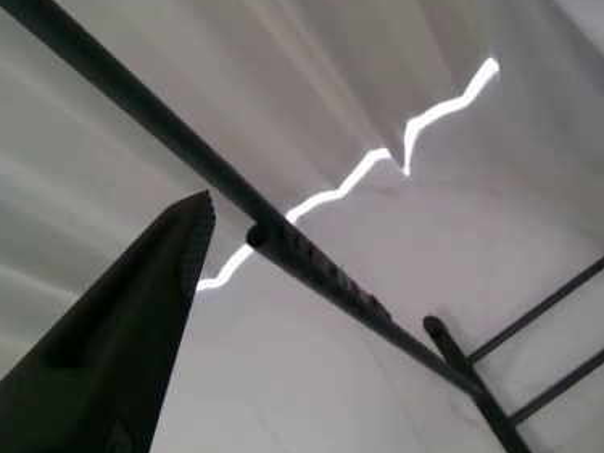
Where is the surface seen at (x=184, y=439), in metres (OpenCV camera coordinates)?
(-0.285, 0.526, 1.333)

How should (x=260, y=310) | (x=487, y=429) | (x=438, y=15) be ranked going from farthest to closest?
(x=260, y=310), (x=438, y=15), (x=487, y=429)

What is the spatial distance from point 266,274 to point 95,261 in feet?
1.362

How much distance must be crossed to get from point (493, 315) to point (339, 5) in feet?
2.373

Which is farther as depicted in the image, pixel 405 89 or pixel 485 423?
pixel 405 89

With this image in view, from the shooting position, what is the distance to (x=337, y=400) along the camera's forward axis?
115.9 centimetres

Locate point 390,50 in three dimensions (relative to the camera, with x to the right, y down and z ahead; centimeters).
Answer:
(20.8, -41.0, 119.2)

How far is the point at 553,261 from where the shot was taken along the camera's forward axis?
1035 mm

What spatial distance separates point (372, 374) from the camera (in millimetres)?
1141

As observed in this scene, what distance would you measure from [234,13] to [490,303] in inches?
30.82

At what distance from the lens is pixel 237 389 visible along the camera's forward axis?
131.3 cm

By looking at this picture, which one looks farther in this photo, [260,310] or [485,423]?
[260,310]

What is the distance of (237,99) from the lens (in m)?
1.154

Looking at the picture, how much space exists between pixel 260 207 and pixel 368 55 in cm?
84.2

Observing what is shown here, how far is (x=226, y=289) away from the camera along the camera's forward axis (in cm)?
147.6

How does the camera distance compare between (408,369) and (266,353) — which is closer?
(408,369)

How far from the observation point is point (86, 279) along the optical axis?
132.4 centimetres

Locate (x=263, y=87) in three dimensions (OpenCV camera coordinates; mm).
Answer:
(-81, -303, 1154)

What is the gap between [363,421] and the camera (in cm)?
110.4

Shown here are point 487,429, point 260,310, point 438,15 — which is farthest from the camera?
point 260,310

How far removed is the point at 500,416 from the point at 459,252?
371mm

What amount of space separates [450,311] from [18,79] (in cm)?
92.6

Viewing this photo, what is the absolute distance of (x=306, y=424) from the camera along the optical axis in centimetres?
117.3
